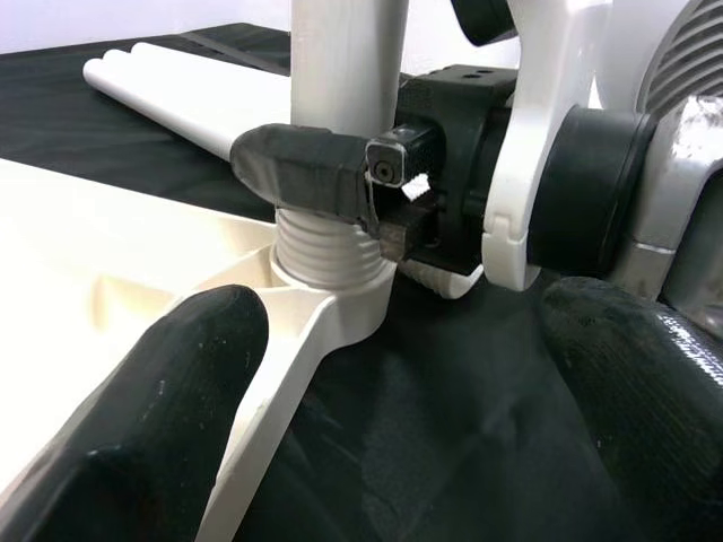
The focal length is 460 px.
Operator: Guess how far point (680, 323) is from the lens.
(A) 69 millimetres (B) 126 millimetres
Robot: A
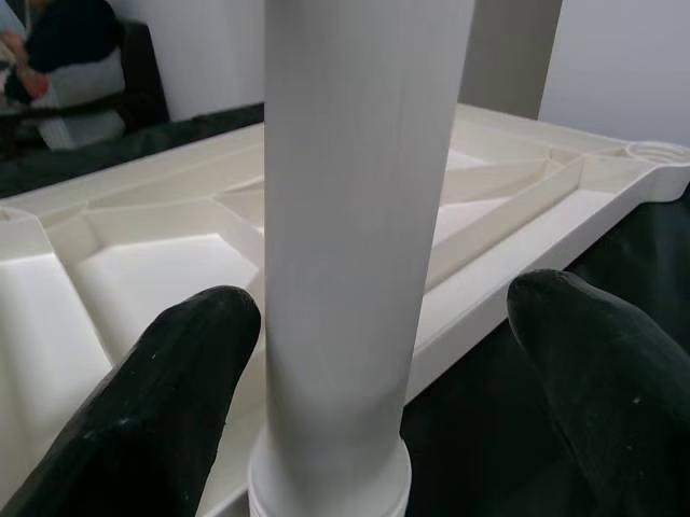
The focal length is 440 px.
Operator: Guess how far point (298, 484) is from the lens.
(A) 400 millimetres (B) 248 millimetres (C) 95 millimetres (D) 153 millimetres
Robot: C
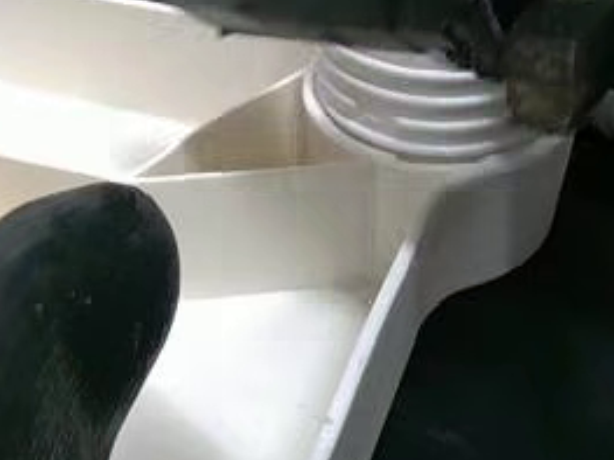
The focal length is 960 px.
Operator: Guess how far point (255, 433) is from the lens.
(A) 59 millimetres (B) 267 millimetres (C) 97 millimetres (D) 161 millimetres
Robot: D
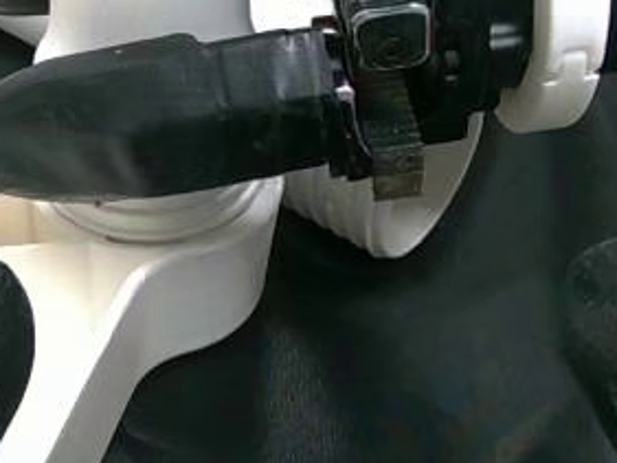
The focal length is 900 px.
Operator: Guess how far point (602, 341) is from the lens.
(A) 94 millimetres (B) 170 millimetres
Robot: A
